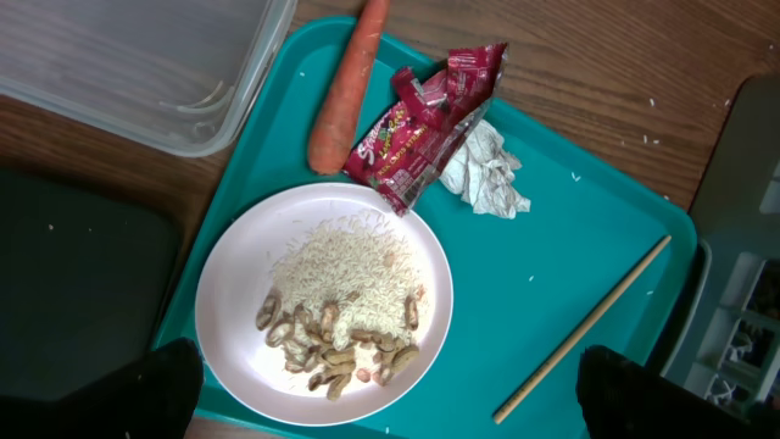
The orange carrot, when compared with the teal tray at pixel (573, 244) in the photo, sits on the left.
If the white plate at pixel (274, 223) were picked up and set down at the red snack wrapper, it would have traveled across the image to the right.
In image terms, the vertical direction the orange carrot must move to reach the teal tray at pixel (573, 244) is down.
The way the orange carrot must go, vertically in the frame, to land at the white plate at pixel (274, 223) is down.
